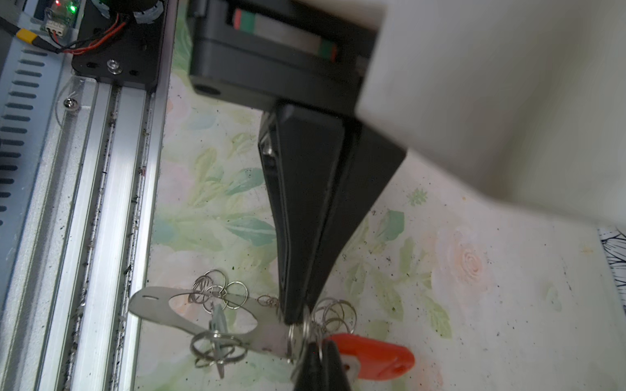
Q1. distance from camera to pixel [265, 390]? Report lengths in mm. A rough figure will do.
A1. approximately 247 mm

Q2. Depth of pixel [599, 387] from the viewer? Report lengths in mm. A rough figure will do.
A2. approximately 381 mm

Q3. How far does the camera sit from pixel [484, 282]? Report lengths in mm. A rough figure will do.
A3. approximately 366 mm

